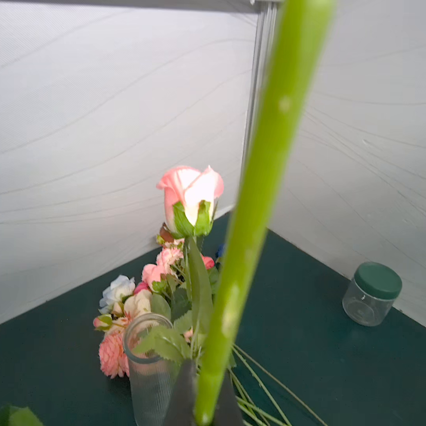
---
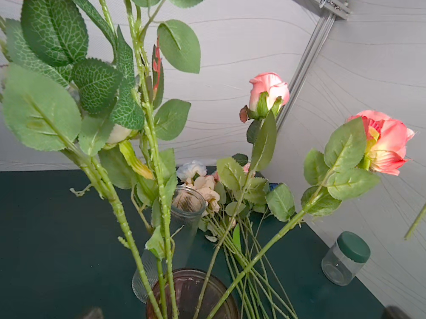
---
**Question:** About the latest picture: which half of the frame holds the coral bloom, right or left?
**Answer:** right

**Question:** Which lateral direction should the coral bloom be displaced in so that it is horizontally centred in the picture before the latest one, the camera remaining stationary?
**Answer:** right

